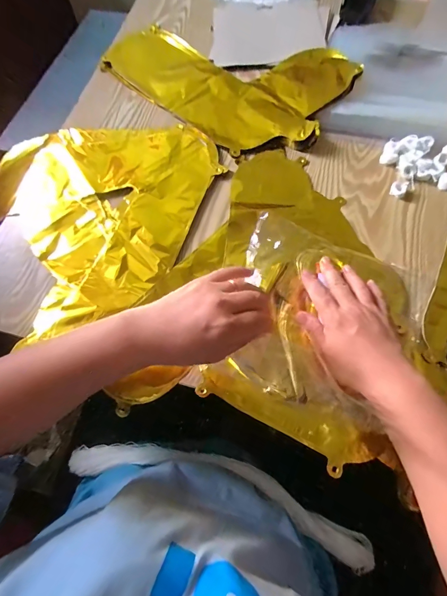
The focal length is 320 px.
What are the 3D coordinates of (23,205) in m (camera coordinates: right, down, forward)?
(-0.294, -0.136, 0.478)

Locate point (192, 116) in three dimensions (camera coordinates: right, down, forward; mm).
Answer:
(-50, -298, 532)

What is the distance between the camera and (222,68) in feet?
1.895

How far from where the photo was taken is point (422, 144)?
0.475 meters

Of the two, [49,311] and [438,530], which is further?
[49,311]

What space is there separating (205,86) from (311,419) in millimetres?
543

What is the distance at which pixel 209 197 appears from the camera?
0.469m

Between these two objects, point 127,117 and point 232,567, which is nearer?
point 232,567

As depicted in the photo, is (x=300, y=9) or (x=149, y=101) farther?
(x=300, y=9)

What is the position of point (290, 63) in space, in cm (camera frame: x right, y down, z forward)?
(11.2, -39.5, 54.7)

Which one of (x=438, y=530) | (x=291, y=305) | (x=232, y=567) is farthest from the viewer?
(x=291, y=305)

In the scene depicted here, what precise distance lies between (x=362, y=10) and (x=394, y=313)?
1.957 feet

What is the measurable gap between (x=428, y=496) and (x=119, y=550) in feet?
0.785

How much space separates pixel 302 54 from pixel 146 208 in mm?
383

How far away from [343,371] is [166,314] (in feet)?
0.591

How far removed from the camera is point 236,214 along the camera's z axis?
44.4 centimetres

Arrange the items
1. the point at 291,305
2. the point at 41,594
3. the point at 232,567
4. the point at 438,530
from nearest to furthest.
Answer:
the point at 41,594
the point at 232,567
the point at 438,530
the point at 291,305

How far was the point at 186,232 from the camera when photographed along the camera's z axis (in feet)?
1.469

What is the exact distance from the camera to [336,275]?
14.97 inches

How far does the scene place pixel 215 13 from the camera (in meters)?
0.647

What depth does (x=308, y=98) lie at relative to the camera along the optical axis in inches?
20.24

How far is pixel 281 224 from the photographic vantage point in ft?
1.313

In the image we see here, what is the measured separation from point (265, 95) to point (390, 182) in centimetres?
24.9
